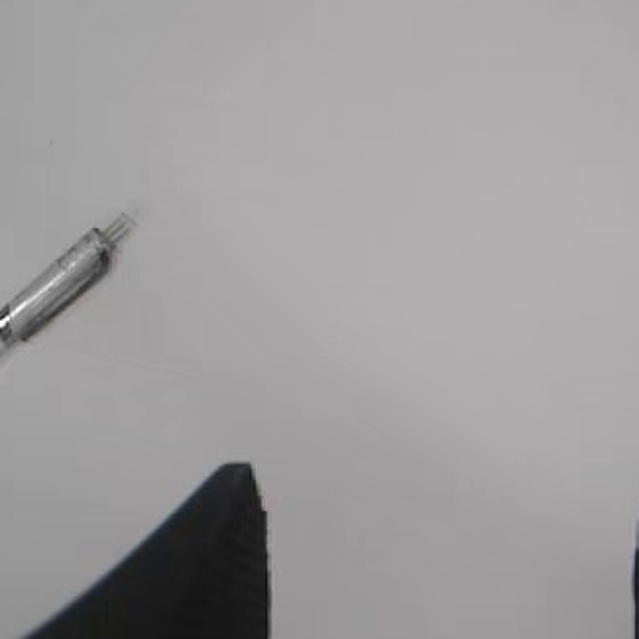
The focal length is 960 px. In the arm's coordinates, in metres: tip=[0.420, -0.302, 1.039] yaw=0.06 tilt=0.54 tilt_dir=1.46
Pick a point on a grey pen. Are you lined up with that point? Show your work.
Grey pen: pixel (89, 258)
Spot straight below the gripper: (367, 420)
Gap right in the picture ≈ -0.106 m
Gap up in the picture ≈ 0.063 m
Picture right, in the arm's axes = (cos(yaw), sin(yaw)) = (cos(0.06), sin(0.06)) = (0.998, 0.060)
Picture up, in the arm's axes = (-sin(yaw), cos(yaw)) = (-0.060, 0.998)
Move = gap right · picture right + gap up · picture up = -0.106 · (0.998, 0.060) + 0.063 · (-0.060, 0.998) = (-0.110, 0.057) m
New position = tip + move = (0.420, -0.302) + (-0.110, 0.057) = (0.310, -0.245) m
Length of the move = √((-0.110)² + 0.057²) = 0.124 m
Lined up (within 0.02 m)? 0.124 ≥ 0.02, so no
